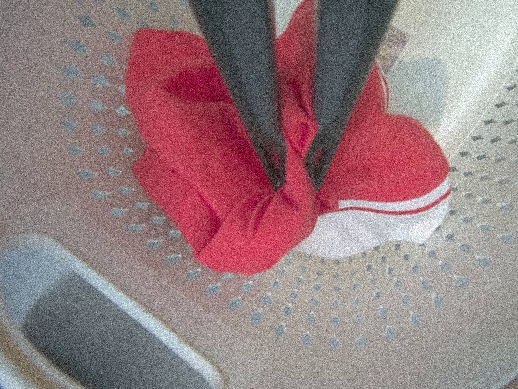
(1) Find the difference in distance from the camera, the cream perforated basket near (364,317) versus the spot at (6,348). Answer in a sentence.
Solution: The distance from the camera to the cream perforated basket near (364,317) exceeds that to the spot at (6,348) by 45 mm.
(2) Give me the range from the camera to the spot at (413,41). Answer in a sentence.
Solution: From where the picture was taken, the spot at (413,41) is about 183 mm away.
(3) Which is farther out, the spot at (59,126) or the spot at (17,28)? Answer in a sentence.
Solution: In this photo, of the spot at (59,126) and the spot at (17,28), the more distant one is the spot at (59,126).
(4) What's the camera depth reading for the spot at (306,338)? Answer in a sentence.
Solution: From where the picture was taken, the spot at (306,338) is about 114 mm away.
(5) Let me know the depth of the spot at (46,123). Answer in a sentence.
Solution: The spot at (46,123) appears at a camera distance of 126 mm.
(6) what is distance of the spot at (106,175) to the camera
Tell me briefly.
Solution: The camera depth at the spot at (106,175) is 142 mm.
